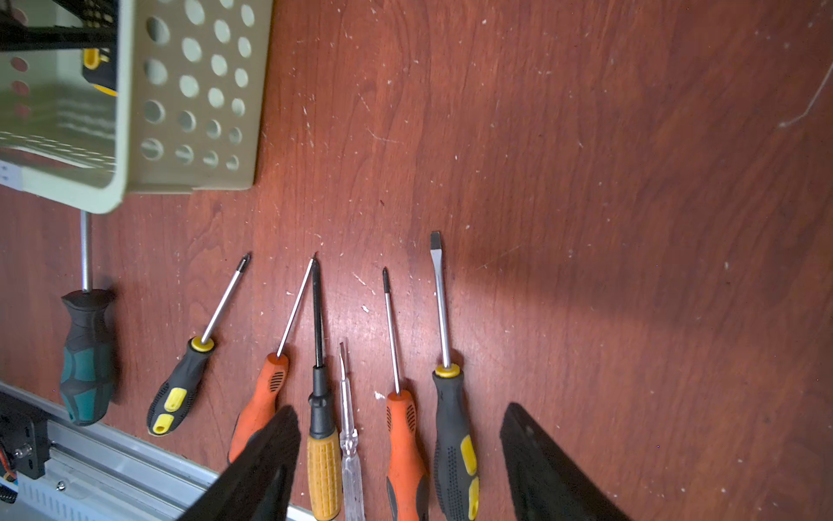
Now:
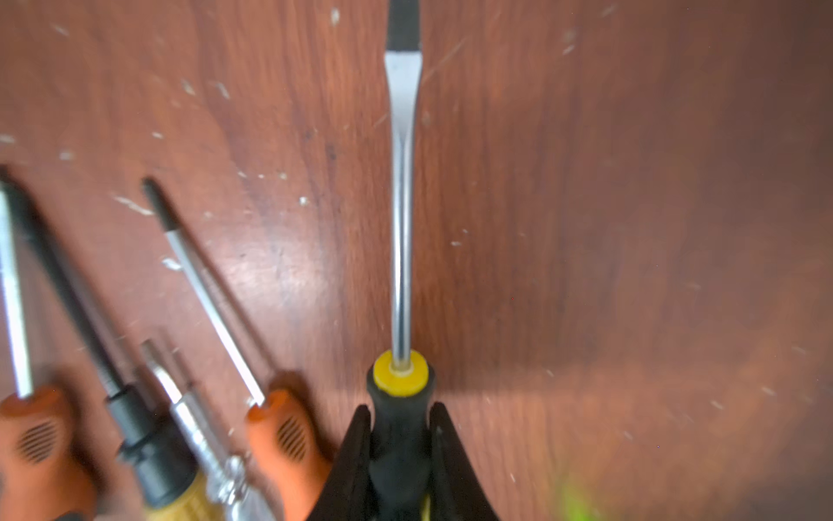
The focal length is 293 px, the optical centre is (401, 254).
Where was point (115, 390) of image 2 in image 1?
[318, 363]
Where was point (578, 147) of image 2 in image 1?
[576, 298]
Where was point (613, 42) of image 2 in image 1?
[592, 257]
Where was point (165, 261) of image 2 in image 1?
[362, 306]
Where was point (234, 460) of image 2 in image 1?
[355, 429]
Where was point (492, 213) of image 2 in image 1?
[528, 321]
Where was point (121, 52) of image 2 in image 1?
[379, 223]
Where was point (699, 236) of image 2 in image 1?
[650, 361]
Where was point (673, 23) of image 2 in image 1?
[622, 255]
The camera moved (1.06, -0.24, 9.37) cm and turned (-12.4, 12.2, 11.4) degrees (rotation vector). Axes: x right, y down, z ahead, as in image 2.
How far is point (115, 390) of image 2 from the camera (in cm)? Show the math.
Match in image 1: (318, 363)
Lens distortion: small
With the camera's turn undone = (318, 363) rotated by (12.4, -12.2, -11.4) degrees = (271, 321)
Parallax in x = 271 - 115 = 156 px
Pixels from centre = 271 - 401 = -130 px
Depth = (focal length * move right - pixels from centre * move ahead) / parallax = (293 * 1.06 - (-130) * 9.37) / 156 = (310.58 - (-1218.1)) / 156 = 1528.68 / 156 = 9.8 cm
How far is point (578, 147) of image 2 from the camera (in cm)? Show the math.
Match in image 1: (576, 298)
Lens distortion: small
With the camera's turn undone = (576, 298) rotated by (12.4, -12.2, -11.4) degrees = (499, 207)
Parallax in x = 499 - 578 = -79 px
Pixels from centre = 499 - 401 = 98 px
Depth = (focal length * move right - pixels from centre * move ahead) / parallax = (293 * 1.06 - 98 * 9.37) / (-79) = (310.58 - 918.26) / (-79) = -607.68 / (-79) = 7.7 cm
